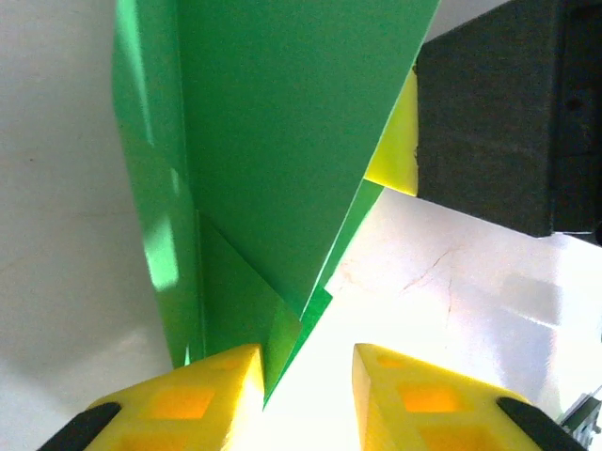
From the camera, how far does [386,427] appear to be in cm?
5.9

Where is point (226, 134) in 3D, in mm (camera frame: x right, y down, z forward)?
(-17, -21, 86)

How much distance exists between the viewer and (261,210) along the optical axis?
0.086 m

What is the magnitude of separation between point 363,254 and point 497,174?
0.068 meters

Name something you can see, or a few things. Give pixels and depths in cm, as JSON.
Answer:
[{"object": "paper plane", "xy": [273, 141], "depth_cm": 7.9}]

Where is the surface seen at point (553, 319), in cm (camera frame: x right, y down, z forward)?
(19.8, 7.5, 28.7)

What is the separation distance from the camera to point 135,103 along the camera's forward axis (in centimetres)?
8.6

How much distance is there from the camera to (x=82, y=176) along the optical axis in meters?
0.088

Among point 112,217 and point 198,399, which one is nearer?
point 198,399

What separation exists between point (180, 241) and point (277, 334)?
3.5 centimetres

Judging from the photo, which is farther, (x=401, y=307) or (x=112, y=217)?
(x=401, y=307)

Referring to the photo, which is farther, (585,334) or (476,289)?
(585,334)

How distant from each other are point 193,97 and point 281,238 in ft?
0.132

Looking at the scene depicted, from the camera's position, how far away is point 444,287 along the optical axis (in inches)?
7.39

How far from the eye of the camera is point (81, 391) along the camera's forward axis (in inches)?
3.91

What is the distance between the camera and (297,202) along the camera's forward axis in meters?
0.080

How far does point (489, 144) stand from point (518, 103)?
1.1 cm

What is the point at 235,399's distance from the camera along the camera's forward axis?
0.212ft
